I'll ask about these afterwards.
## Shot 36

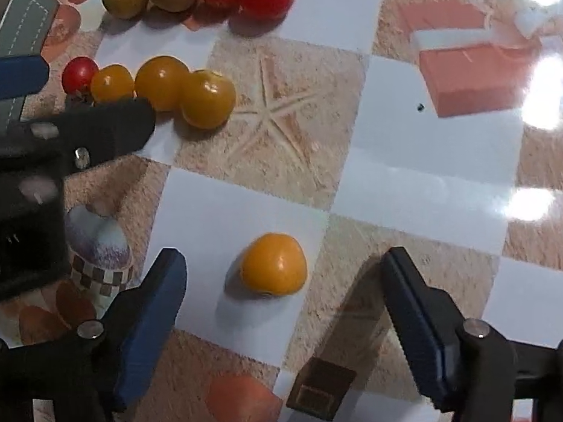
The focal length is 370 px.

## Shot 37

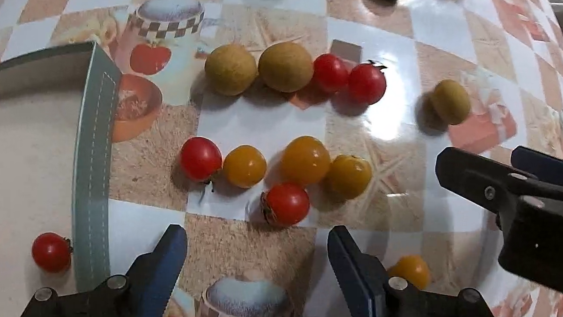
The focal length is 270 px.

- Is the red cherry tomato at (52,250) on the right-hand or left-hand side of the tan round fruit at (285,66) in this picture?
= left
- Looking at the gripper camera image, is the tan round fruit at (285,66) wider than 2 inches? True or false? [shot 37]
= False.
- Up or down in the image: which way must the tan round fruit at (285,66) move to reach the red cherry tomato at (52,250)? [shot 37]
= down
